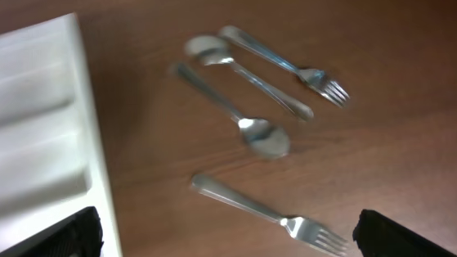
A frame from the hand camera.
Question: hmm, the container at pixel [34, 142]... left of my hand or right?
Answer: left

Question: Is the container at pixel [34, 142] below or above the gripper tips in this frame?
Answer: above

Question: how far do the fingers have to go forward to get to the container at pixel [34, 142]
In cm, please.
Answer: 23.2 centimetres

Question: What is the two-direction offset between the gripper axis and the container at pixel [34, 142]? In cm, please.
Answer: left: 25.7 centimetres; down: 9.4 centimetres

